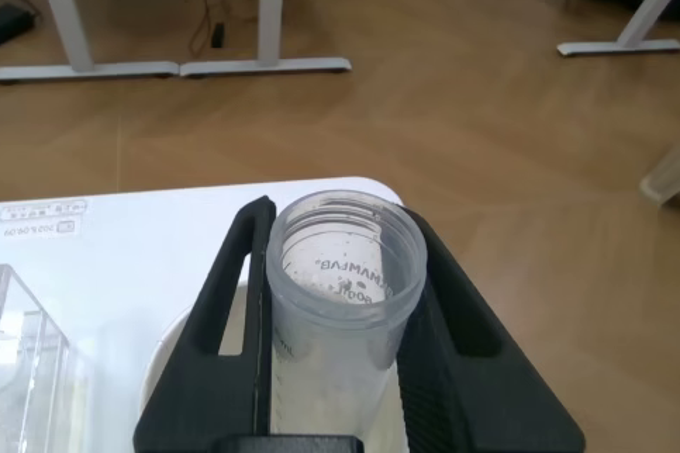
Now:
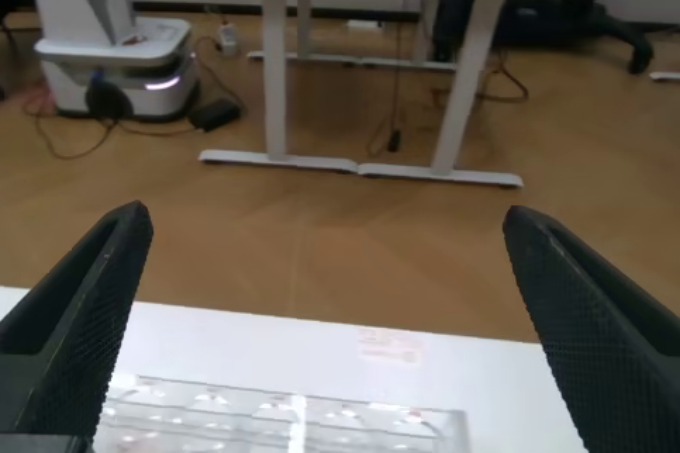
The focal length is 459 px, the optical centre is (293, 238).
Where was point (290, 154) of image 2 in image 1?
[99, 62]
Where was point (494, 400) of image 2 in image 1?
[166, 255]
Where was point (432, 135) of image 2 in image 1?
[259, 25]
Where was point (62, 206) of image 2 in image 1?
out of view
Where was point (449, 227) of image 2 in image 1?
[281, 118]
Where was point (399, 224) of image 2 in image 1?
[229, 123]
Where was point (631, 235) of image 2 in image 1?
[450, 103]
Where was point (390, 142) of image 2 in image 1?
[213, 38]
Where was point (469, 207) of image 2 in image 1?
[300, 96]
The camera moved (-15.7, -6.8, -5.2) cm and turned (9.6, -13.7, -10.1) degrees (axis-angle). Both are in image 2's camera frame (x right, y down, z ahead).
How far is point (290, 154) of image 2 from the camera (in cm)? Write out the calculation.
In image 1: (99, 62)
Lens distortion: small
Without the rotation = (99, 62) rotated by (-9.6, 13.7, 10.1) degrees = (248, 135)
Disparity in x = 248 − 290 = -42 px
Pixels from centre = 248 − 293 = -45 px
Depth = (focal length × move right − pixels from centre × move ahead) ÷ disparity = (459 × (-15.7) − (-45) × (-5.2)) ÷ (-42) = (-7206.3 − 234) ÷ (-42) = -7440.3 ÷ (-42) = 177.2 cm
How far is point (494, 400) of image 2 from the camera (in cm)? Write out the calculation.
In image 1: (166, 255)
Lens distortion: small
Without the rotation = (166, 255) rotated by (-9.6, 13.7, 10.1) degrees = (270, 318)
Disparity in x = 270 − 494 = -224 px
Pixels from centre = 270 − 293 = -23 px
Depth = (focal length × move right − pixels from centre × move ahead) ÷ disparity = (459 × (-15.7) − (-23) × (-5.2)) ÷ (-224) = (-7206.3 − 119.6) ÷ (-224) = -7325.9 ÷ (-224) = 32.7 cm
